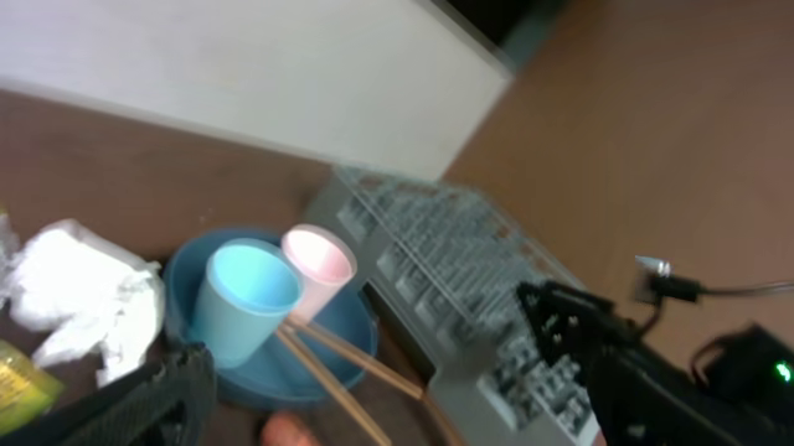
TCP to the light-blue cup along tool axis:
22.1 cm
the light-blue bowl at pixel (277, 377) distance to camera:
35.9 cm
alignment offset from the tool axis to the light-blue bowl:
11.0 cm to the left, 21.0 cm down
the light-blue cup offset left or right of the fingertips:
12.9 cm to the left
